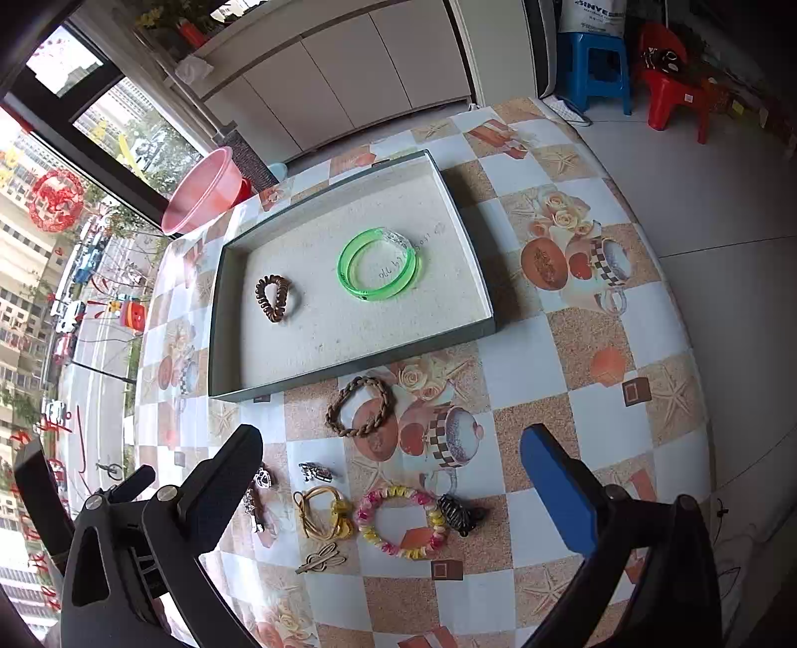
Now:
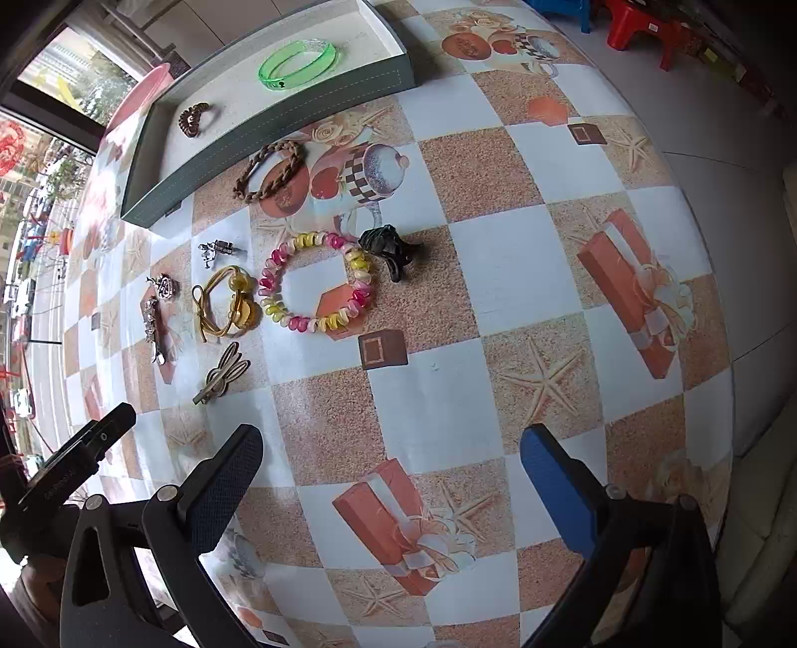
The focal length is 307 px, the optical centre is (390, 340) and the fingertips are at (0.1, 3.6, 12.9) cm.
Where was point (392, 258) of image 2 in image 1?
[461, 529]
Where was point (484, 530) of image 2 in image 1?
out of view
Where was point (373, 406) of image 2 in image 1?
[435, 599]
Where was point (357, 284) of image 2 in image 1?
[434, 534]
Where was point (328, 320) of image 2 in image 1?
[412, 552]
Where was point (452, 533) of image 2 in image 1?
out of view
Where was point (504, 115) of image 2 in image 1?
[569, 377]
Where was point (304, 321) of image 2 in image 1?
[394, 549]
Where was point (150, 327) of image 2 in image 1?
[250, 505]
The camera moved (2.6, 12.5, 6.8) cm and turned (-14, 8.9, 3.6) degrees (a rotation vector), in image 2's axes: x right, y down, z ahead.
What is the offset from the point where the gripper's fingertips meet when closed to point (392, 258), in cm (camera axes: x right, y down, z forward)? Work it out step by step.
In image 1: (461, 529)
Lens distortion: too large to triangulate
Depth by eye ≈ 15.3 cm
Right of the camera = (x - centre x) · depth / focal length = (392 - 390) · 15.3 / 307 = 0.1 cm
Down from the camera = (y - centre y) · depth / focal length = (258 - 340) · 15.3 / 307 = -4.1 cm
Offset = (right, down, depth) - fingertips = (0.1, -4.1, 15.3) - (0.1, 3.6, 12.9) = (0.0, -7.7, 2.4) cm
Is that point where the fingertips would close? no
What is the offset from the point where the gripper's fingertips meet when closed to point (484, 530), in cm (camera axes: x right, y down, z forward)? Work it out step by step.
In image 1: out of view, so can't triangulate
Depth by eye ≈ 14.9 cm
Right of the camera ≈ 5.5 cm
Down from the camera ≈ 11.1 cm
Offset = (right, down, depth) - fingertips = (5.5, 11.1, 14.9) - (0.1, 3.6, 12.9) = (5.4, 7.5, 2.0) cm
Is that point where the fingertips would close? no
